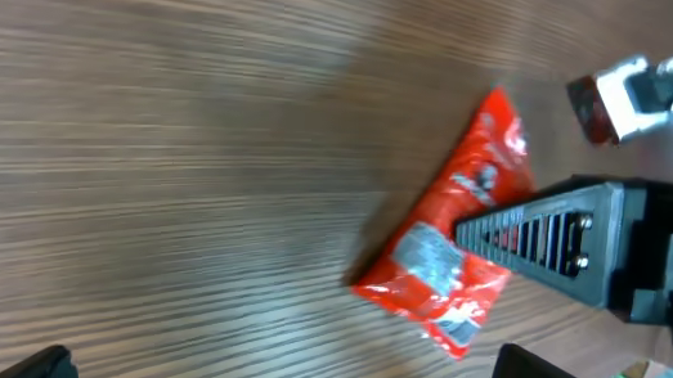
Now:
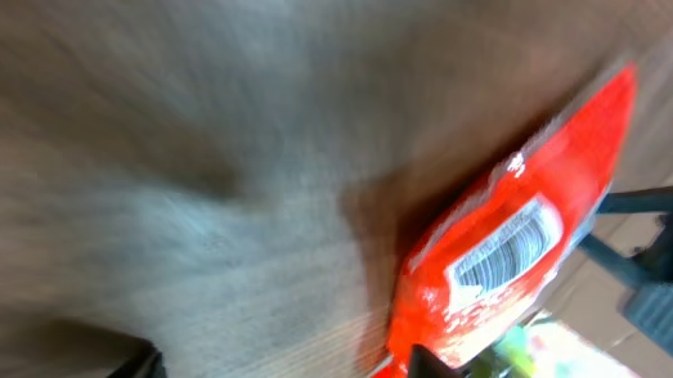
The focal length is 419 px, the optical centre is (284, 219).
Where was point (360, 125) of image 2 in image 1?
[292, 122]
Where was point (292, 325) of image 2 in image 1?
[298, 252]
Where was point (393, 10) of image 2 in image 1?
[287, 75]
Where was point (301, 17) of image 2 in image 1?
[249, 81]
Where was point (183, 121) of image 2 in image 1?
[215, 119]
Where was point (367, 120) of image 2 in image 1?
[295, 120]
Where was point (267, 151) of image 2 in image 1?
[250, 132]
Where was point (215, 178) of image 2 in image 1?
[231, 143]
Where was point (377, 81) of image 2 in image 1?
[293, 102]
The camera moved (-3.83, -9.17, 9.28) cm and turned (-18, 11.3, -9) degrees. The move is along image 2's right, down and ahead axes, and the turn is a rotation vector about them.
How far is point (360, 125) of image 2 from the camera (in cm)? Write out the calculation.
Same point in image 1: (292, 122)
Lens distortion: small
Without the rotation = (292, 122) rotated by (18, -11.3, 9) degrees = (233, -39)
Disparity in y = -39 - 125 = -164 px
Pixels from centre = -39 - 219 = -258 px
Depth = (focal length * move down - pixels from centre * move ahead) / disparity = (419 * (-9.17) - (-258) * 9.28) / (-164) = (-3842.23 - (-2394.24)) / (-164) = -1447.99 / (-164) = 8.8 cm
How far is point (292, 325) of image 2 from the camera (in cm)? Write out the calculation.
Same point in image 1: (298, 252)
Lens distortion: small
Without the rotation = (298, 252) rotated by (18, -11.3, 9) degrees = (219, 113)
Disparity in y = 113 - 325 = -212 px
Pixels from centre = 113 - 219 = -106 px
Depth = (focal length * move down - pixels from centre * move ahead) / disparity = (419 * (-9.17) - (-106) * 9.28) / (-212) = (-3842.23 - (-983.68)) / (-212) = -2858.55 / (-212) = 13.5 cm
